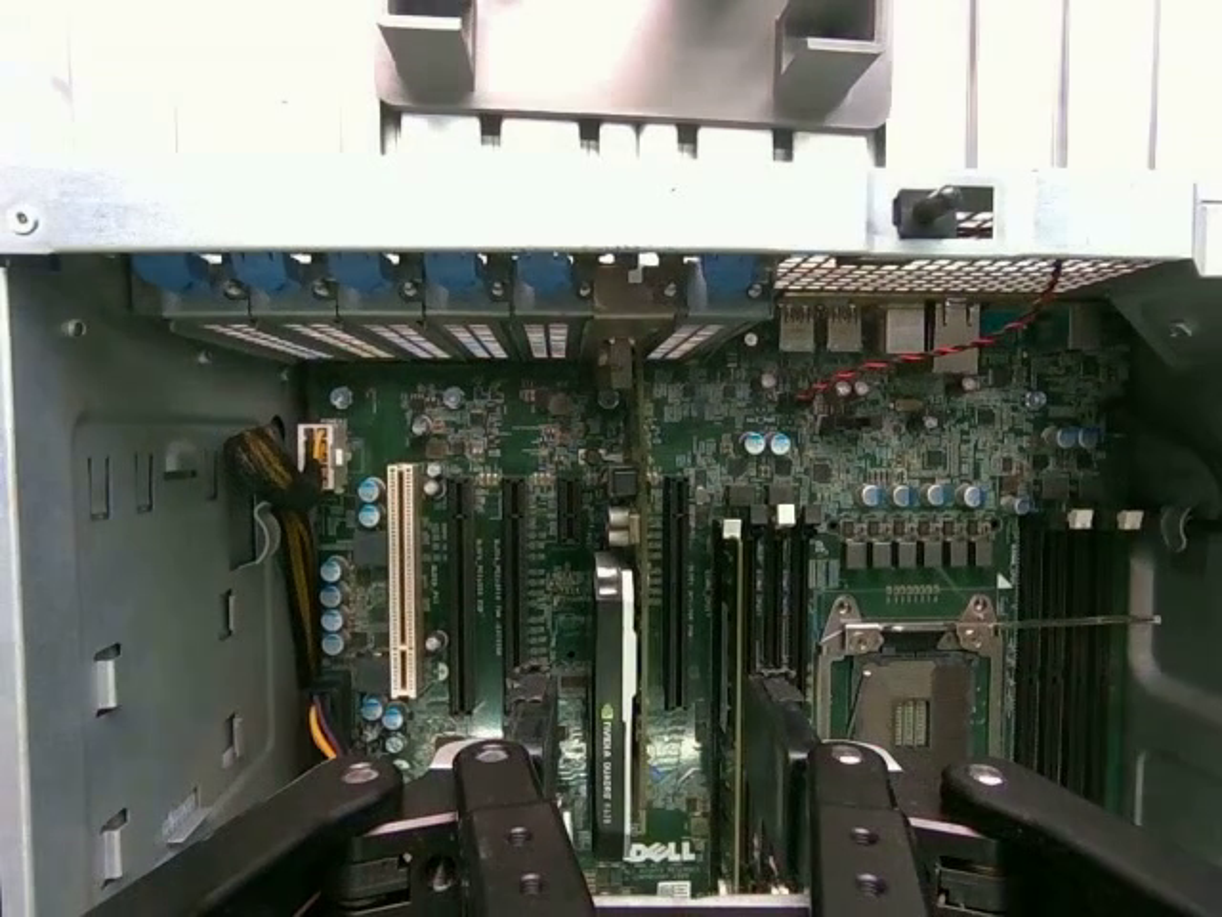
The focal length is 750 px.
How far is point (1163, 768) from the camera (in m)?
0.290
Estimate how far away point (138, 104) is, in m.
0.281
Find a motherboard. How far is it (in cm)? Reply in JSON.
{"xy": [753, 507], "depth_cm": 27.6}
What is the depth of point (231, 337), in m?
0.204
